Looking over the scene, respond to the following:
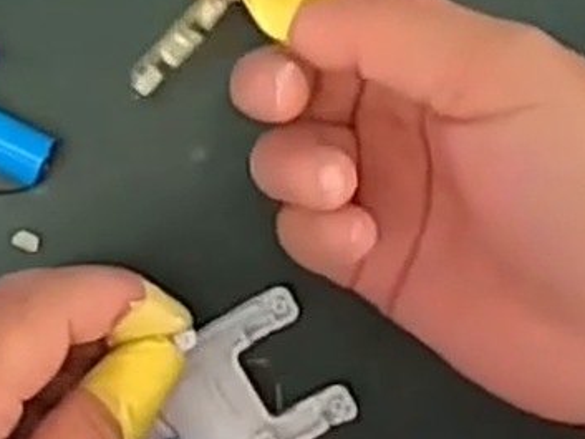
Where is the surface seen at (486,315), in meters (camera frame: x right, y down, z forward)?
(0.043, 0.022, 0.279)

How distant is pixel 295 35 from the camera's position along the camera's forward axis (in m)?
0.27

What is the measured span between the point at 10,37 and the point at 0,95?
1.6cm

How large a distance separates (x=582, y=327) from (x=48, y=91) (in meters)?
0.15

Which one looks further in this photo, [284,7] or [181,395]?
[181,395]

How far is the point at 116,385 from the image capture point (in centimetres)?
28.2

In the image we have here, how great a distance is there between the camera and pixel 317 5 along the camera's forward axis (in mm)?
271

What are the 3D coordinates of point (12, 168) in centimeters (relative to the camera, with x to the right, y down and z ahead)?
(-7.2, -1.3, 31.0)

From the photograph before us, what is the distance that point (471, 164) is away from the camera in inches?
10.16

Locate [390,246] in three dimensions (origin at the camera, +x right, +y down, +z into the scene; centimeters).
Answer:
(2.3, 0.6, 29.8)

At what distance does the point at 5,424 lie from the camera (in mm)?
258

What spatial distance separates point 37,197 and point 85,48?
0.04m

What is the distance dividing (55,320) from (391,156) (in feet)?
0.30

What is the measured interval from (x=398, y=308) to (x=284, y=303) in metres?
0.03

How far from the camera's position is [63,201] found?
1.064 feet

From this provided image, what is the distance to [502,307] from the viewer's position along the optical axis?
0.27m

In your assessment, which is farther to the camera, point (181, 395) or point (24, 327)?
point (181, 395)

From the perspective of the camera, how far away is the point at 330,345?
13.01 inches

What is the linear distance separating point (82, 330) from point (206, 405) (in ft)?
0.20

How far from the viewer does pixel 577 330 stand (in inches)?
10.24
